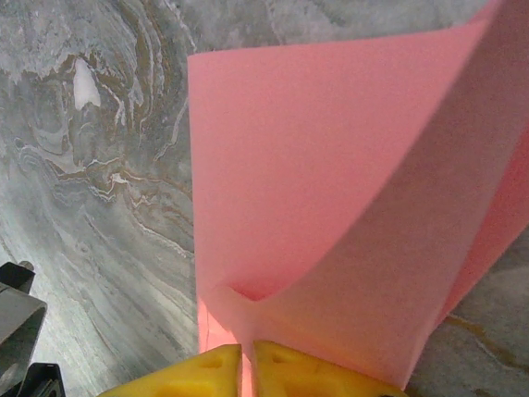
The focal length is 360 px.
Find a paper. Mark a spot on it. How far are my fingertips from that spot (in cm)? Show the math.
Where the fingertips would meet: pixel (250, 359), depth ≈ 9.3 cm
Paper: pixel (350, 161), depth ≈ 6.5 cm
Ahead = object depth − fingertip depth = 6.5 − 9.3 = -2.8 cm
Right of the fingertips ≈ 1.8 cm
Down from the fingertips ≈ -4.6 cm
Total distance = √(ahead² + right² + down²) = √((-2.8)² + 1.8² + (-4.6)²) = 5.7 cm
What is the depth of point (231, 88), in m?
0.081
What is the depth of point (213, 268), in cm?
10.0
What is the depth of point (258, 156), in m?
0.079
